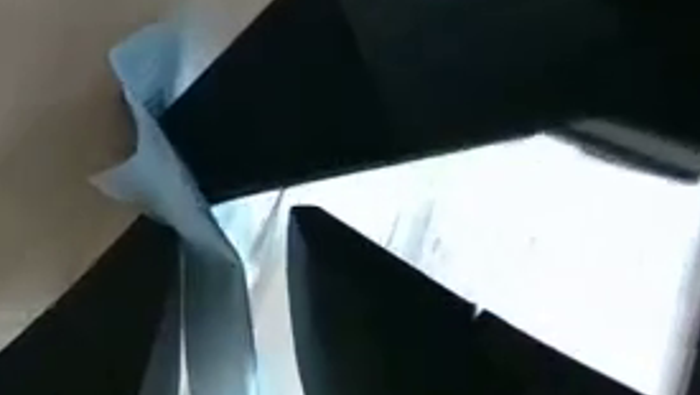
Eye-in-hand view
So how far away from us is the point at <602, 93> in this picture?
9.6 cm.
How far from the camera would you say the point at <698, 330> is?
51.5 cm.
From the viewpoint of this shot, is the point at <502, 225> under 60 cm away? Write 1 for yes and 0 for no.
1
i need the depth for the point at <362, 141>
10.5 cm.
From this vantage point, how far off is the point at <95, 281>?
7.9 cm.
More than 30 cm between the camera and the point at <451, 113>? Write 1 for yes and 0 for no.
0
